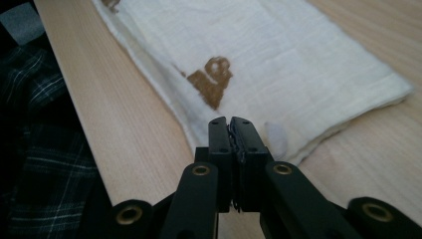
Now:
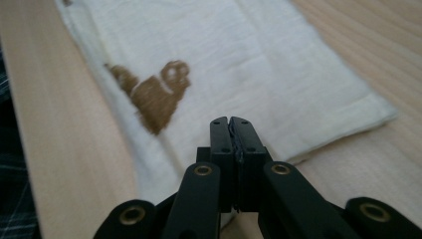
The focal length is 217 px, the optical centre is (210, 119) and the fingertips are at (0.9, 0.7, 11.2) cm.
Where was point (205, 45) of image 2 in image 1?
[241, 43]
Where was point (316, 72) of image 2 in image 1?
[343, 59]
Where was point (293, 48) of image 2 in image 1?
[320, 41]
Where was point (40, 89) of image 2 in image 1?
[93, 86]
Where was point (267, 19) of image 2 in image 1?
[295, 19]
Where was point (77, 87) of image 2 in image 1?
[127, 83]
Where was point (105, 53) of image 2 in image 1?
[152, 53]
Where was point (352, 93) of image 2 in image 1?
[377, 73]
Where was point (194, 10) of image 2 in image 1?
[227, 15]
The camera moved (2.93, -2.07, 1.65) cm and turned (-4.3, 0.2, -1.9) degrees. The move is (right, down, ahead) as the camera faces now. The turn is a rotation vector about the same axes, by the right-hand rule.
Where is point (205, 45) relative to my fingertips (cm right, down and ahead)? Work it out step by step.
Match in image 1: (241, 43)
Lens distortion: small
With the camera's turn undone = (241, 43) rotated by (4.3, -0.2, 1.9) degrees = (244, 25)
Shift in x = 244 − 205 = 39 px
Pixels from centre = 244 − 210 = 34 px
Depth = (focal length × move right − pixels from centre × move ahead) / shift = (217 × 2.93 − 34 × 1.65) / 39 = (635.81 − 56.1) / 39 = 579.71 / 39 = 14.9 cm
Right of the camera = (x − centre x) × depth / focal length = (205 − 210) × 14.9 / 217 = -0.3 cm
Down from the camera = (y − centre y) × depth / focal length = (45 − 119) × 14.9 / 217 = -5.1 cm
From the fingertips = (right, down, depth) − fingertips = (-0.3, -5.1, 14.9) − (0.9, 0.7, 11.2) = (-1.2, -5.8, 3.7) cm
Is that point where the fingertips would close? no
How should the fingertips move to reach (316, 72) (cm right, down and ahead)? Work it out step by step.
Match in image 1: (343, 59)
Lens distortion: small
With the camera's turn undone = (343, 59) rotated by (4.3, -0.2, 1.9) degrees = (347, 46)
Shift in x = 347 − 316 = 31 px
Pixels from centre = 347 − 210 = 137 px
Depth = (focal length × move right − pixels from centre × move ahead) / shift = (217 × 2.93 − 137 × 1.65) / 31 = (635.81 − 226.05) / 31 = 409.76 / 31 = 13.2 cm
Right of the camera = (x − centre x) × depth / focal length = (316 − 210) × 13.2 / 217 = 6.4 cm
Down from the camera = (y − centre y) × depth / focal length = (72 − 119) × 13.2 / 217 = -2.9 cm
From the fingertips = (right, down, depth) − fingertips = (6.4, -2.9, 13.2) − (0.9, 0.7, 11.2) = (5.5, -3.6, 2.0) cm
Is that point where the fingertips would close? no
